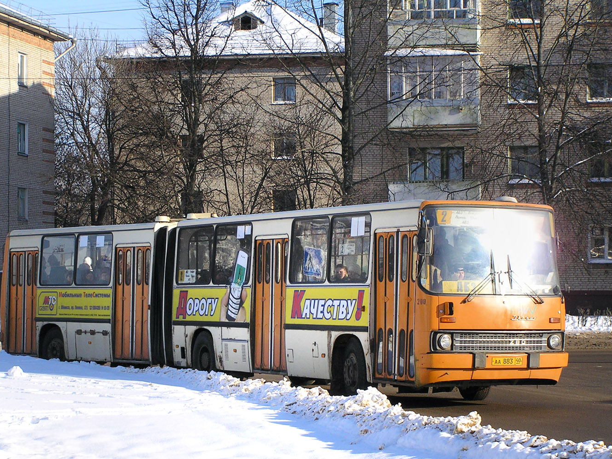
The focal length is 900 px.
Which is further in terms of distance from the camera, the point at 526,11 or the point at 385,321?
the point at 526,11

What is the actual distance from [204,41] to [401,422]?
2691 cm

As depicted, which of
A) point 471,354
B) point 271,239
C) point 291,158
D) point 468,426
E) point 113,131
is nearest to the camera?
point 468,426

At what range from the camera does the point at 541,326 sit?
39.8 ft

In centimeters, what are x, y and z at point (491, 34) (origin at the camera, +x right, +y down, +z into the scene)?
(825, -869, 3998)

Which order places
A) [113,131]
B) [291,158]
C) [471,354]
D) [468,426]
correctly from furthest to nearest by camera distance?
1. [113,131]
2. [291,158]
3. [471,354]
4. [468,426]

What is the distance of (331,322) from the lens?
1364cm

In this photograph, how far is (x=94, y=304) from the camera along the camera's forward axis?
19367 millimetres

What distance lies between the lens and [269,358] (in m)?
15.2

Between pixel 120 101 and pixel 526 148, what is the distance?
15899 mm

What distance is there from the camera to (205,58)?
33.9m

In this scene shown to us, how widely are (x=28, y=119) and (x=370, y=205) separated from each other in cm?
3438

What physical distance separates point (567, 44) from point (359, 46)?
1111cm

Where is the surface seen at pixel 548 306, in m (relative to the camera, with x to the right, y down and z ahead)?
(3.30, 1.05, 12.24)

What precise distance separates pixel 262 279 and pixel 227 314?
1.25 m

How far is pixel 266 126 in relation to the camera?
35.0 m

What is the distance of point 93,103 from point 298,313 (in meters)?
32.9

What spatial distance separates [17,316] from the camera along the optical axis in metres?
21.1

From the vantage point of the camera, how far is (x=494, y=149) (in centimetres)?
3104

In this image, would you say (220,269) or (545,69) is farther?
(545,69)

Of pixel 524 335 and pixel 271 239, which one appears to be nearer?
pixel 524 335

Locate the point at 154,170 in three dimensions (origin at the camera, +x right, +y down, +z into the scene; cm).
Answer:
(-570, -222, 3380)

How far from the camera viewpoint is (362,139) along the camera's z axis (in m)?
39.0
